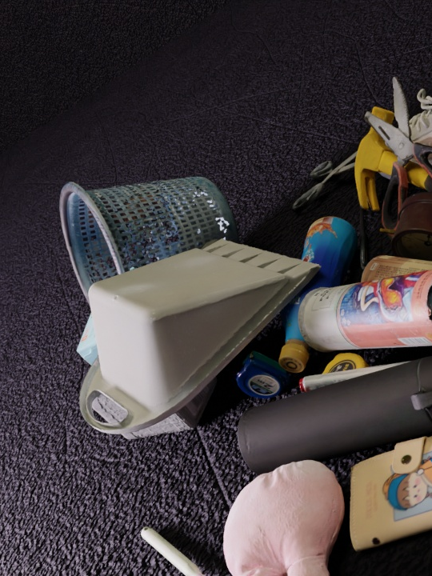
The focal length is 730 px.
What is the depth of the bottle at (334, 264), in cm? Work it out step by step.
Edges: (342, 218), (285, 370)
True size parallel to the image plane ≈ 18.9 cm
Size in the image = sqrt((342 - 285)^2 + (370 - 218)^2) = 162 px
Distance = focal length * true size / size in the image = 730 * 18.9 / 162 = 85.2 cm
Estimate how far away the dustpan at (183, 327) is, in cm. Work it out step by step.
Edges: (237, 242), (91, 426)
True size parallel to the image plane ≈ 27.3 cm
Size in the image = sqrt((237 - 91)^2 + (426 - 242)^2) = 235 px
Distance = focal length * true size / size in the image = 730 * 27.3 / 235 = 84.8 cm
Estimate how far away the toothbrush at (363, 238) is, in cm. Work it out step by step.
Edges: (363, 208), (363, 268)
True size parallel to the image plane ≈ 7.8 cm
Size in the image = 268 - 208 = 60 px
Distance = focal length * true size / size in the image = 730 * 7.8 / 60 = 94.9 cm
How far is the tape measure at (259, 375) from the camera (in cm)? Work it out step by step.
Edges: (243, 362), (287, 386)
True size parallel to the image plane ≈ 5.6 cm
Size in the image = sqrt((287 - 243)^2 + (386 - 362)^2) = 50 px
Distance = focal length * true size / size in the image = 730 * 5.6 / 50 = 81.8 cm
